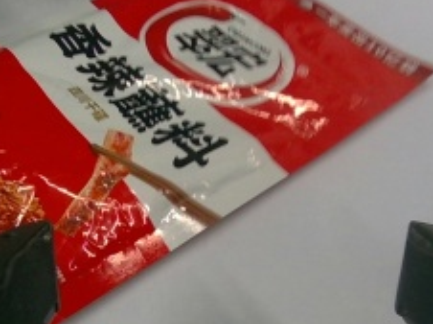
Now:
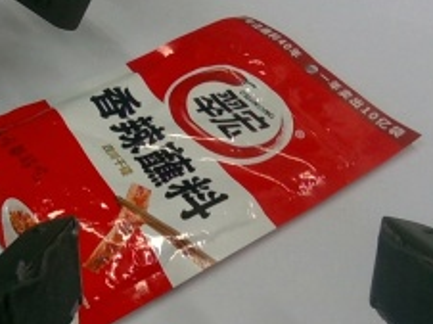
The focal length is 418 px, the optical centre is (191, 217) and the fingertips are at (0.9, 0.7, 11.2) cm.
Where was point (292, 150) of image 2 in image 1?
[295, 89]
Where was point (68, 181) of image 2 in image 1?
[27, 128]
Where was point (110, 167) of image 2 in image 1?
[80, 112]
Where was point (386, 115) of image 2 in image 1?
[396, 49]
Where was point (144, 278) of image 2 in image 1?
[133, 242]
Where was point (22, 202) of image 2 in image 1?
out of view
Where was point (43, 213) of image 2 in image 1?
out of view
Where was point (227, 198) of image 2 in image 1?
[226, 143]
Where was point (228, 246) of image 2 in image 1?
[234, 198]
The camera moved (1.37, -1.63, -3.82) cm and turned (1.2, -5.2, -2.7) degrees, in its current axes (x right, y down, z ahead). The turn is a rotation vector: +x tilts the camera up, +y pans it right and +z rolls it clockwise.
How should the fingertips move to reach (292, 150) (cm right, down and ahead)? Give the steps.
Same point in image 1: (295, 89)
Lens distortion: small
Without the rotation = (295, 89) rotated by (-1.2, 5.2, 2.7) degrees = (341, 101)
Shift in x = 341 - 292 = 49 px
Pixels from centre = 341 - 191 = 150 px
Depth = (focal length * move right - pixels from centre * move ahead) / shift = (418 * 1.37 - 150 * (-3.82)) / 49 = (572.66 - (-573)) / 49 = 1145.66 / 49 = 23.4 cm
Right of the camera = (x - centre x) * depth / focal length = (292 - 191) * 23.4 / 418 = 5.7 cm
Down from the camera = (y - centre y) * depth / focal length = (150 - 217) * 23.4 / 418 = -3.8 cm
From the fingertips = (right, down, depth) - fingertips = (5.7, -3.8, 23.4) - (0.9, 0.7, 11.2) = (4.8, -4.5, 12.2) cm
Between the fingers? no
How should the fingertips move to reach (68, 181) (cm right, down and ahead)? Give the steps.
Same point in image 1: (27, 128)
Lens distortion: small
Without the rotation = (27, 128) rotated by (-1.2, 5.2, 2.7) degrees = (74, 133)
Shift in y = 133 - 181 = -48 px
Pixels from centre = 133 - 217 = -84 px
Depth = (focal length * move down - pixels from centre * move ahead) / shift = (418 * (-1.63) - (-84) * (-3.82)) / (-48) = (-681.34 - 320.88) / (-48) = -1002.22 / (-48) = 20.9 cm
Right of the camera = (x - centre x) * depth / focal length = (68 - 191) * 20.9 / 418 = -6.1 cm
Down from the camera = (y - centre y) * depth / focal length = (181 - 217) * 20.9 / 418 = -1.8 cm
From the fingertips = (right, down, depth) - fingertips = (-6.1, -1.8, 20.9) - (0.9, 0.7, 11.2) = (-7.0, -2.5, 9.7) cm
Between the fingers? no
